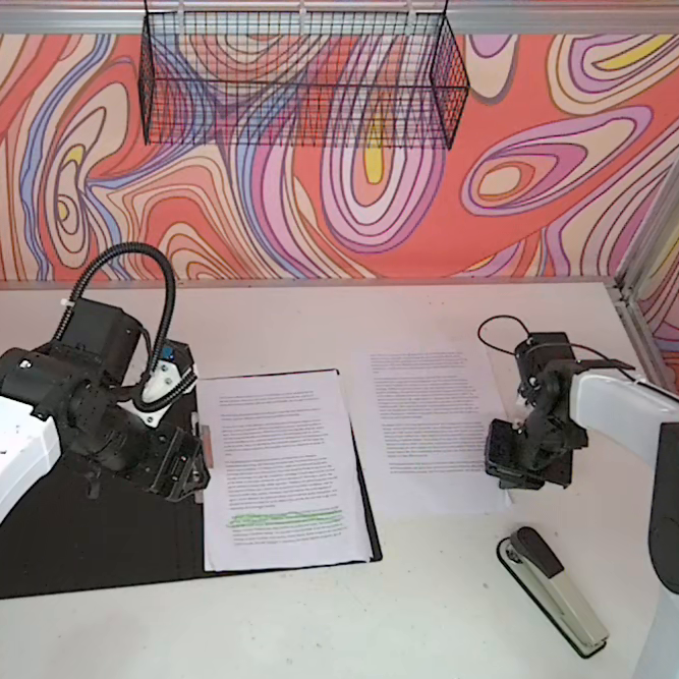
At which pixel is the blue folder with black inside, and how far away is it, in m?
(285, 484), 0.996 m
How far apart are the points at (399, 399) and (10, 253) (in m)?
0.664
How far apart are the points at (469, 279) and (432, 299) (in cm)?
11.7
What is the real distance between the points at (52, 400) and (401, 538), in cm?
56.0
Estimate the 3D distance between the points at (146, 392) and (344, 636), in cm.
39.2
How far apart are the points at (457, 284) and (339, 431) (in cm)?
40.8
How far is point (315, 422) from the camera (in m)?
1.064
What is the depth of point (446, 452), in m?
1.038
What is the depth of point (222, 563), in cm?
91.9
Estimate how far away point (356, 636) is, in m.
0.874
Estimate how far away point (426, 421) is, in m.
1.077
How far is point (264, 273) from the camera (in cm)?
127.8
